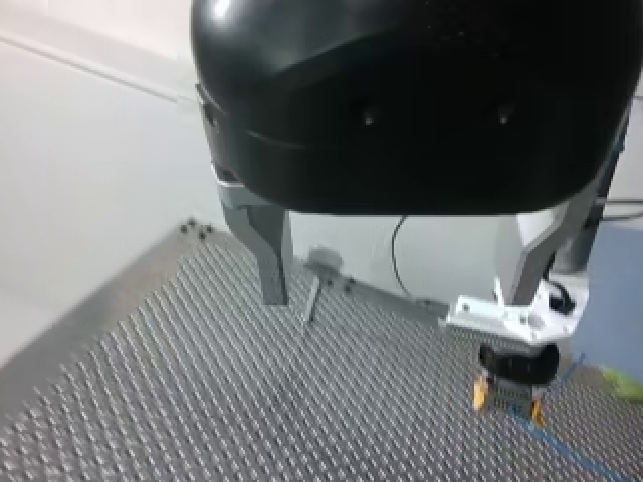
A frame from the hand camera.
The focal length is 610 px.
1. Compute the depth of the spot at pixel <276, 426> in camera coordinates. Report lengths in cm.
64.4 cm.
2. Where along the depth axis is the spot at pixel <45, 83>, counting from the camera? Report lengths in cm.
145.3 cm.
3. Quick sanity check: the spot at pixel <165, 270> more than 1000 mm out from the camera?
No.
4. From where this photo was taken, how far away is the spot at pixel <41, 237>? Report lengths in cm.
165.1 cm.
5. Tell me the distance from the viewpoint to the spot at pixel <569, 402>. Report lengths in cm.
82.6 cm.
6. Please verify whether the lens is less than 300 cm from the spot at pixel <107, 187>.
Yes.
